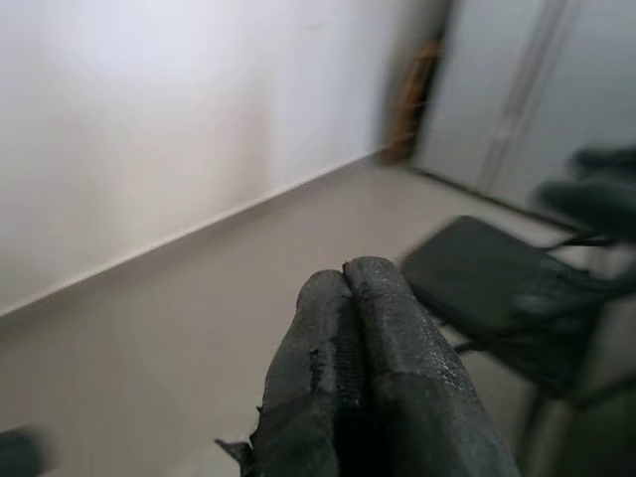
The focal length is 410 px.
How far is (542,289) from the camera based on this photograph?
2.658 feet

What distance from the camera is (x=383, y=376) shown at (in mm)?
63

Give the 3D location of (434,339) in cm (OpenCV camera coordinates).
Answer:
(1.8, 1.7, 6.7)

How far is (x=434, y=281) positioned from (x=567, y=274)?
285 millimetres

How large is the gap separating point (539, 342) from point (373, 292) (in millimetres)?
830

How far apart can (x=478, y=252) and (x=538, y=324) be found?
178mm

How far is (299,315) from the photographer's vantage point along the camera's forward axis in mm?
82

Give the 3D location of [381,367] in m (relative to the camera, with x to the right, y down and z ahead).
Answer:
(0.009, 0.020, 0.063)

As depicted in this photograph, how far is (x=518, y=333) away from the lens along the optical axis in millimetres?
771

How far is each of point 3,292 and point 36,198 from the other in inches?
9.55

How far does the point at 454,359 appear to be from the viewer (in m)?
0.065

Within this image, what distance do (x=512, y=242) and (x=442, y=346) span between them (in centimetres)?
90.7

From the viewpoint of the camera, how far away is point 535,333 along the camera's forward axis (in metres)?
0.777

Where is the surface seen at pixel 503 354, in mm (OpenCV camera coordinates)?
(345, 224, 775)

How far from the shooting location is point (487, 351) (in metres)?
0.779

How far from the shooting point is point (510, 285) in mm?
808

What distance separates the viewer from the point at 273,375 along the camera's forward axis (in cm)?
7.2

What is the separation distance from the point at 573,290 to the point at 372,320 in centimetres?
89.6
